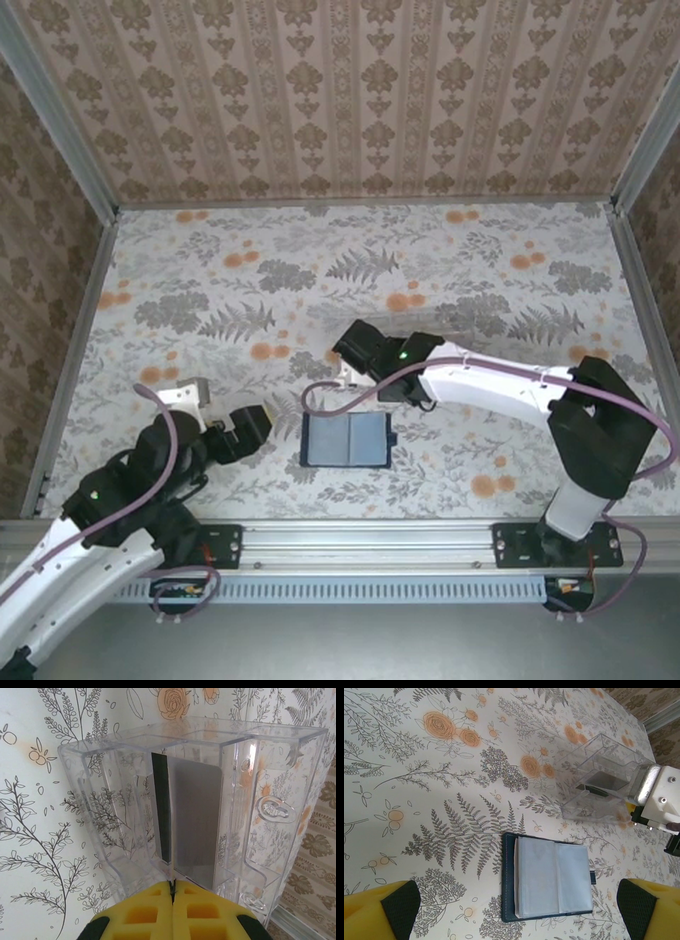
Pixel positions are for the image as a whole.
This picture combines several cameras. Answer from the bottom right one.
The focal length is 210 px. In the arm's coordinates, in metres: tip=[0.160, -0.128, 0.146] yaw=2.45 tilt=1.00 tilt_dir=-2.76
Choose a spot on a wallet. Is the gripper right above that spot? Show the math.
Wallet: at (519, 907)
Spot straight below the gripper: (433, 893)
Offset right in the image ≈ 0.093 m
Offset up in the image ≈ -0.015 m
Image right, in the arm's axes = (cos(yaw), sin(yaw)) = (cos(2.45), sin(2.45)) = (-0.770, 0.638)
Image up, in the arm's axes = (-sin(yaw), cos(yaw)) = (-0.638, -0.770)
Move = offset right × image right + offset up × image up = 0.093 × (-0.770, 0.638) + (-0.015) × (-0.638, -0.770) = (-0.062, 0.071) m
Goal = tip + move = (0.160, -0.128) + (-0.062, 0.071) = (0.098, -0.057) m
Length of the move = √((-0.062)² + 0.071²) = 0.094 m
Lined up (within 0.02 m)? 0.094 ≥ 0.02, so no
